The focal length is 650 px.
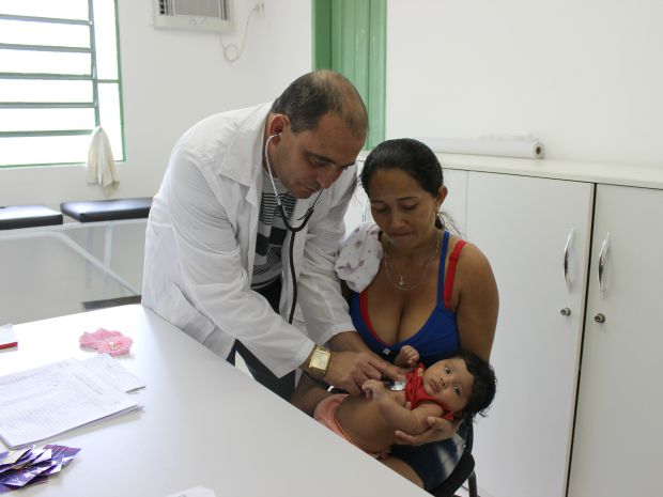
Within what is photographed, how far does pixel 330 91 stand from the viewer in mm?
1436

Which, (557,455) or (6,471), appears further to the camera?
(557,455)

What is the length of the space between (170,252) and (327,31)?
8.00 ft

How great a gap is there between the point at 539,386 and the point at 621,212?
69 centimetres

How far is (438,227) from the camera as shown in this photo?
1.77 metres

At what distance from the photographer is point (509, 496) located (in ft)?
8.09

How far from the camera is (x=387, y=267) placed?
5.79 ft

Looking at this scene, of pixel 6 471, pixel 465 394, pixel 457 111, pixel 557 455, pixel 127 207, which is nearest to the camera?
pixel 6 471

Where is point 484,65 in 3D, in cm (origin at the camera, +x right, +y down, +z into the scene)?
(68, -81, 289)

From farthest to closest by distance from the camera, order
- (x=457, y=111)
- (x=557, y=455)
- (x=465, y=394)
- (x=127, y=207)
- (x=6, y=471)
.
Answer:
(x=127, y=207), (x=457, y=111), (x=557, y=455), (x=465, y=394), (x=6, y=471)

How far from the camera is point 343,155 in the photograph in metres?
1.46

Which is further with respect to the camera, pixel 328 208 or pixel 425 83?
pixel 425 83

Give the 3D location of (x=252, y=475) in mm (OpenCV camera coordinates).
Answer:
(-137, 394, 1138)

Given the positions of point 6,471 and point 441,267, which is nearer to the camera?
point 6,471

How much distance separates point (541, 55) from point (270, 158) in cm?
153

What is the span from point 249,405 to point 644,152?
5.78 feet

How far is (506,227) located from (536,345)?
433 millimetres

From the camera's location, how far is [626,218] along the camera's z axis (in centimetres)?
201

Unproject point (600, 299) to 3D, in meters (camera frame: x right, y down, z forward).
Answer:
(0.87, 0.17, 2.12)

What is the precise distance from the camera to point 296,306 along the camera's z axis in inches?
73.9

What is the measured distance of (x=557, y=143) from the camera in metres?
2.65

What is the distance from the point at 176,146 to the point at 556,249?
129 cm

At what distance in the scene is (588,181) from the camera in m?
2.07
